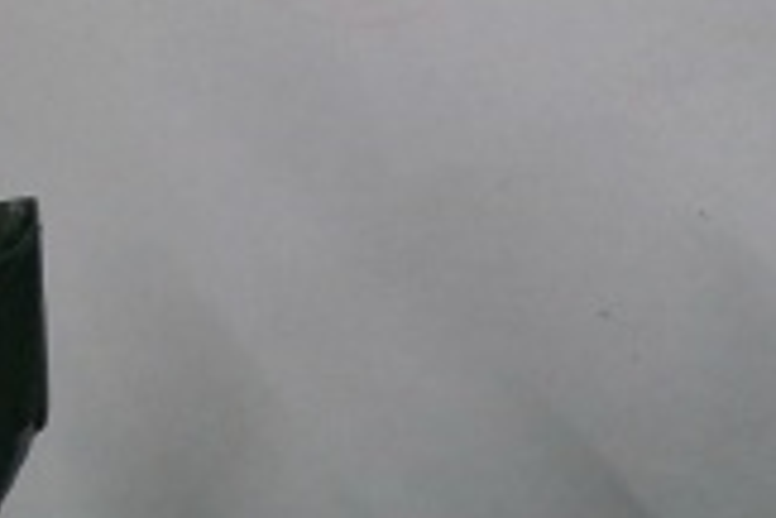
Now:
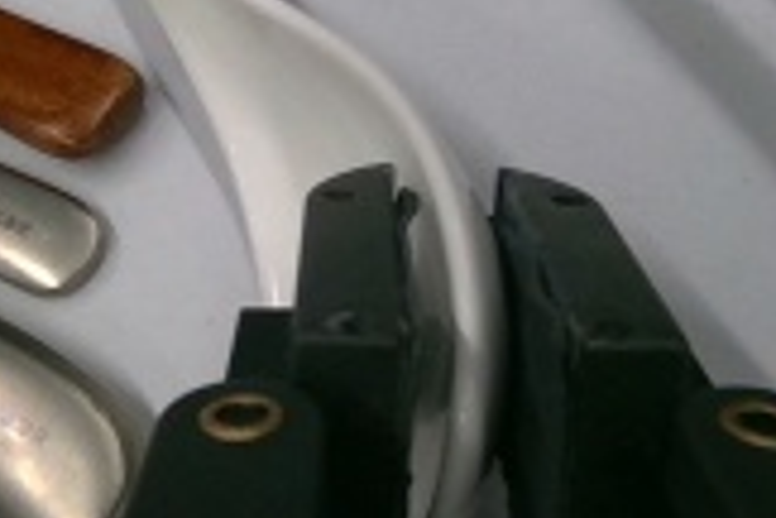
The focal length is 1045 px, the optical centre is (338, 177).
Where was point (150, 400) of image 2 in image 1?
out of view
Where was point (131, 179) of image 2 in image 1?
out of view
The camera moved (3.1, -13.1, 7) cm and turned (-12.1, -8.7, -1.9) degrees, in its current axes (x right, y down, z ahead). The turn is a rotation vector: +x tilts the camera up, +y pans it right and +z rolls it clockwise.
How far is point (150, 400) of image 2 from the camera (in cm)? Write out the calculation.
Match in image 1: out of view, so can't triangulate
Depth by eye: about 11.9 cm
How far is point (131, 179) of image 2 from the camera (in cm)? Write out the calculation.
Match in image 1: out of view, so can't triangulate
Depth by eye: about 13.4 cm
